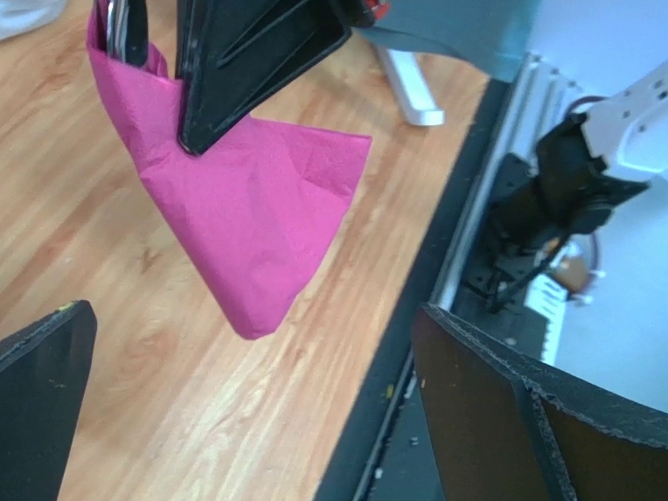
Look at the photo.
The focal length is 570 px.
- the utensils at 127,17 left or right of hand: left
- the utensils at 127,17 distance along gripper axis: 12 cm
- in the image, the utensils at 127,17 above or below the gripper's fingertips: above
